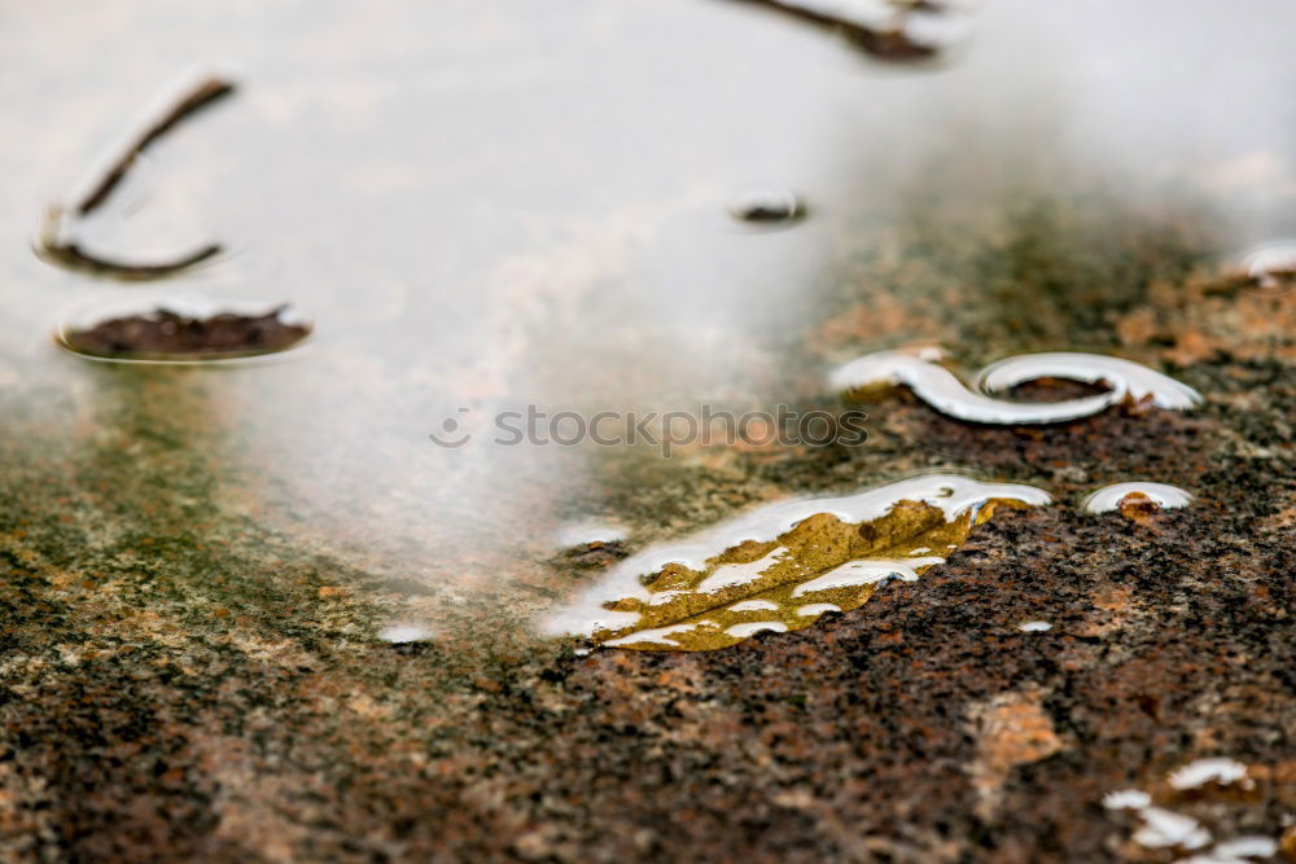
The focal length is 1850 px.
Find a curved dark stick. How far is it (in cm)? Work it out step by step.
Position in the image: (121, 268)
Endpoints: (38, 253), (218, 254)
Span in pixels = √((218 - 38)² + (254 - 253)²) = 180 px
True span ≈ 2.5 cm
Distance = focal length · true span / span in pixels = 1850 · 2.5 / 180 = 25.7 cm
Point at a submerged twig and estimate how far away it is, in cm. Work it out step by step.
Position in the image: (114, 179)
Endpoints: (81, 270), (218, 78)
Span in pixels = √((218 - 81)² + (270 - 78)²) = 236 px
True span ≈ 3.3 cm
Distance = focal length · true span / span in pixels = 1850 · 3.3 / 236 = 25.9 cm
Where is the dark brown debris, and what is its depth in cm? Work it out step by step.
Position in the image: (187, 337)
Endpoints: (65, 340), (309, 332)
Span in pixels = √((309 - 65)² + (340 - 332)²) = 244 px
True span ≈ 3.1 cm
Distance = focal length · true span / span in pixels = 1850 · 3.1 / 244 = 23.5 cm
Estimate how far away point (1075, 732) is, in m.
0.18
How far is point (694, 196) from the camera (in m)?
0.26
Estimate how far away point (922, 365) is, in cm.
22.6
